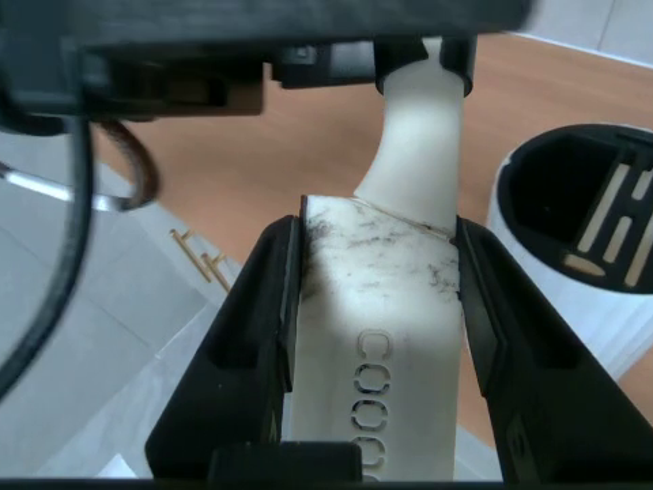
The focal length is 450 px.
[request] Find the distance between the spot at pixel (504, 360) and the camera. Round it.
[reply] 9 centimeters
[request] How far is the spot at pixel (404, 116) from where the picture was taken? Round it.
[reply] 13 centimeters
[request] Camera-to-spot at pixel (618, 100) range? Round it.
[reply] 64 centimeters
